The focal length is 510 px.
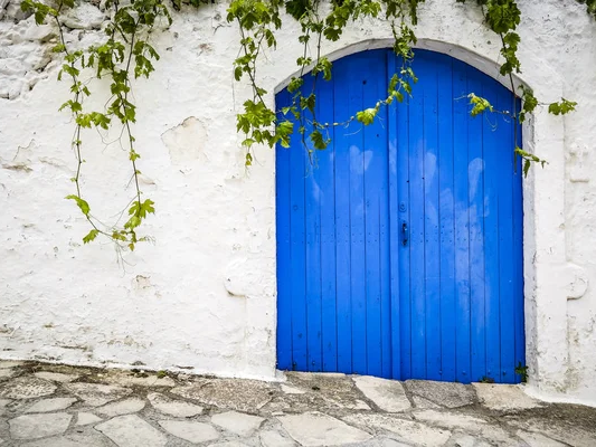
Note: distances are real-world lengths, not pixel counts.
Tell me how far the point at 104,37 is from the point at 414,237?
232 centimetres

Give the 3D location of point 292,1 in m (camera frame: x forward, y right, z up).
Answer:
(2.99, -0.03, 1.31)

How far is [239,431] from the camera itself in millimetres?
2422

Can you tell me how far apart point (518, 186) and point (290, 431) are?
2076 millimetres

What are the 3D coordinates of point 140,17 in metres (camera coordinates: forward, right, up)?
(3.05, -0.94, 1.23)

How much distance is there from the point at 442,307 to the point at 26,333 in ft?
8.68

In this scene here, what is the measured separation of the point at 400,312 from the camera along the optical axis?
10.9 feet

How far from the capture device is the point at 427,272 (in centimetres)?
330

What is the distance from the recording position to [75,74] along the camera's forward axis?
9.94 feet

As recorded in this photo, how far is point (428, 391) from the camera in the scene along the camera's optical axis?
3.11m

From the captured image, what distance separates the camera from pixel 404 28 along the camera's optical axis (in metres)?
3.06

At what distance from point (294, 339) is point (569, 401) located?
1730 millimetres

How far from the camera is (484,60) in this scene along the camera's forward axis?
3125 millimetres

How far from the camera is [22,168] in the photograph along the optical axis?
10.6 feet

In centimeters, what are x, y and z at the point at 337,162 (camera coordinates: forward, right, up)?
(330, 26, 40)

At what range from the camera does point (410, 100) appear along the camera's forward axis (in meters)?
3.28

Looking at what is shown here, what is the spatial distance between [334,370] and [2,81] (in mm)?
2793

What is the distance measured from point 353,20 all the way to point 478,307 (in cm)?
196
